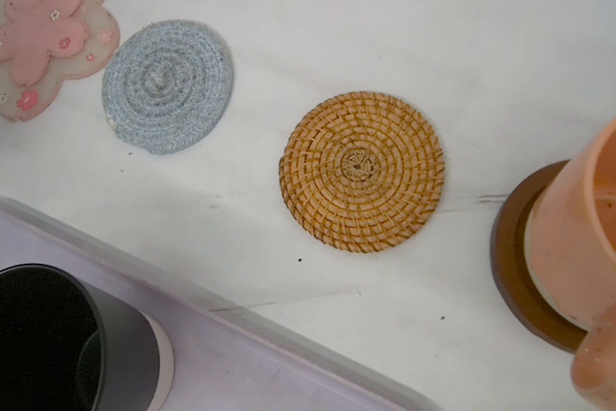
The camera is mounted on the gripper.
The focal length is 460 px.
In terms of width, is the brown coaster seen at column 364, row 155 smaller than 0.2 m? (yes/no)

yes

In the wrist camera image, does the pink flower coaster seen at column 44, row 38 need to be moved right or left to be at the brown coaster seen at column 364, row 155?

right

Against the pink flower coaster seen at column 44, row 38, is the brown coaster seen at column 364, row 155 down or up in the picture?

down

